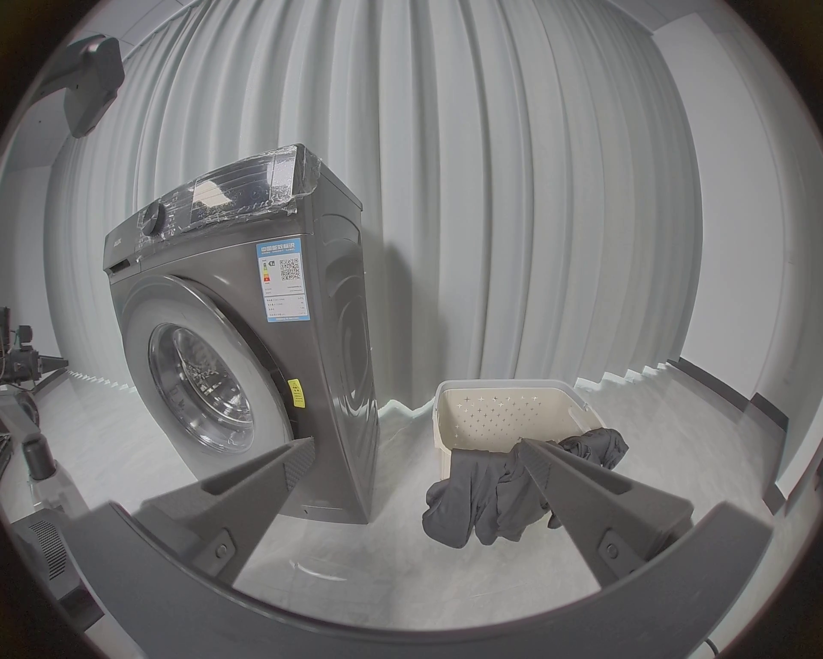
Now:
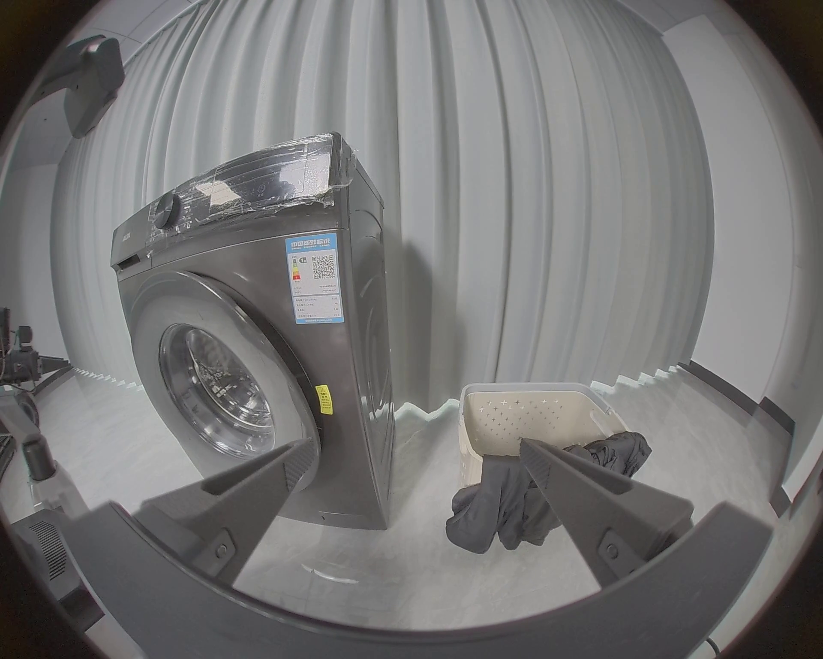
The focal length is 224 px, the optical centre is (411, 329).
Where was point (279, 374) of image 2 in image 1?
[253, 369]
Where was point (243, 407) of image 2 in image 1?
[227, 403]
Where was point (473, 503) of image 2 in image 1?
[444, 497]
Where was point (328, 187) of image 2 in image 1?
[292, 196]
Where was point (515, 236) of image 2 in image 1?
[495, 235]
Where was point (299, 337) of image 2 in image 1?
[271, 335]
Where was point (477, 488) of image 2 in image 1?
[447, 482]
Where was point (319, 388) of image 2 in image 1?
[291, 382]
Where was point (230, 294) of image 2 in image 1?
[210, 296]
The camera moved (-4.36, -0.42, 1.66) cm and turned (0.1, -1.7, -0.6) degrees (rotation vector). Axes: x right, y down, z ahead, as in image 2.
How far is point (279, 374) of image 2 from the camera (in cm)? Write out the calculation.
Same point in image 1: (253, 369)
Lens distortion: too large to triangulate
Depth ≈ 25.5 cm
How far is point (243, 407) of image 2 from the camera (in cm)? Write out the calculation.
Same point in image 1: (227, 403)
Lens distortion: too large to triangulate
Depth ≈ 44.3 cm
